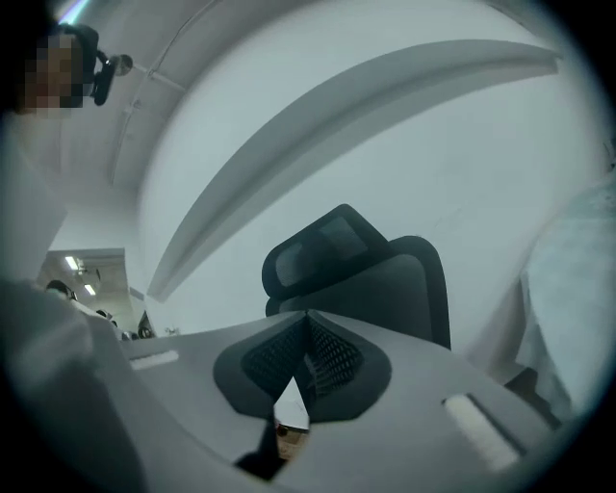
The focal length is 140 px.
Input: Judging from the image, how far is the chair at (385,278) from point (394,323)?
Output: 11.8 cm
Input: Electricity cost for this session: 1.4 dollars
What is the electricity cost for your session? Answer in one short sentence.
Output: The electricity cost for this session is 1.4 dollars.
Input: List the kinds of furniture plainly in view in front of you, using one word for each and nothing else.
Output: Chair
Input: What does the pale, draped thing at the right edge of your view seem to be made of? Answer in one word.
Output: Fabric
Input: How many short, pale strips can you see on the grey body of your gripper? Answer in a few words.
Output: Two strips
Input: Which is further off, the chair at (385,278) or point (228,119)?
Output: Point (228,119)
